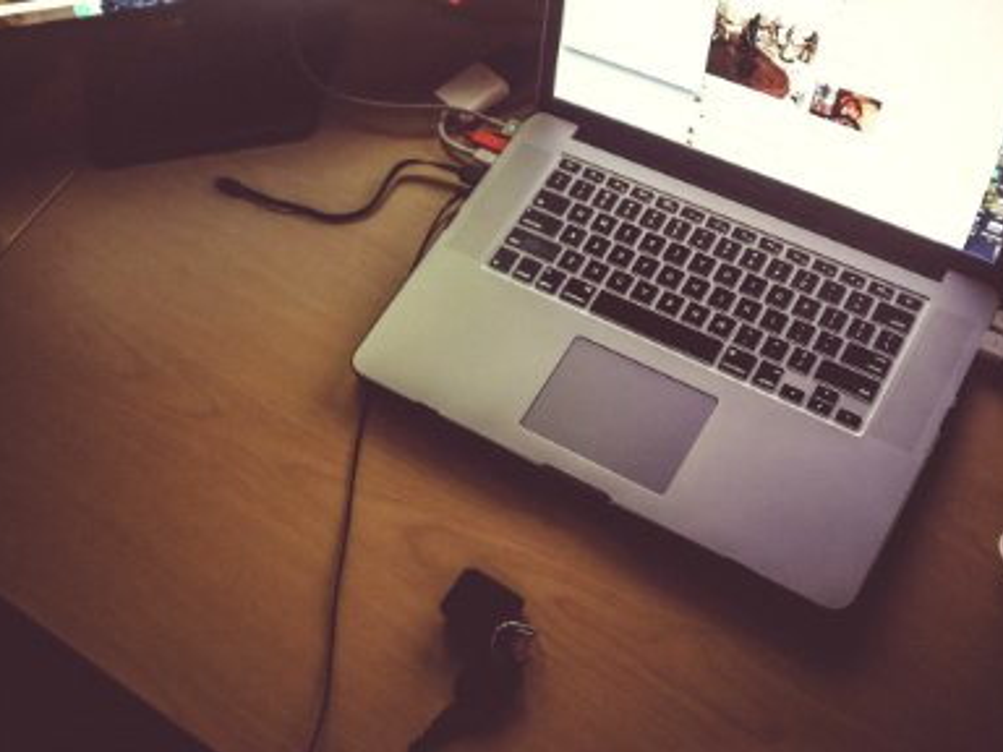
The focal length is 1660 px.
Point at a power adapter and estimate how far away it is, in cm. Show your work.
Pixel: (474, 90)
Edge pixels: (437, 95), (508, 84)
Span in the image = sqrt((508 - 437)**2 + (95 - 84)**2) = 72 px
Physical span ~ 5.3 cm
Distance from the camera = focal length * physical span / span in the image = 1660 * 5.3 / 72 = 122.2 cm
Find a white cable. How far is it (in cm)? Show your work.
Pixel: (382, 103)
Edge pixels: (293, 58), (502, 129)
Span in the image = sqrt((502 - 293)**2 + (129 - 58)**2) = 221 px
Physical span ~ 16.6 cm
Distance from the camera = focal length * physical span / span in the image = 1660 * 16.6 / 221 = 124.7 cm
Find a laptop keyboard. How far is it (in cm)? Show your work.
Pixel: (714, 288)
Edge pixels: (526, 215), (891, 361)
Span in the image = sqrt((891 - 526)**2 + (361 - 215)**2) = 393 px
Physical span ~ 25.9 cm
Distance from the camera = focal length * physical span / span in the image = 1660 * 25.9 / 393 = 109.4 cm
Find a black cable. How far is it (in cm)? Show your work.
Pixel: (335, 215)
Edge pixels: (220, 191), (474, 176)
Span in the image = sqrt((474 - 220)**2 + (191 - 176)**2) = 254 px
Physical span ~ 18.4 cm
Distance from the camera = focal length * physical span / span in the image = 1660 * 18.4 / 254 = 120.3 cm
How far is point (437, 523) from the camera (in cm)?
105.3
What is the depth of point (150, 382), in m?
1.12
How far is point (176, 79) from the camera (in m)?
1.23
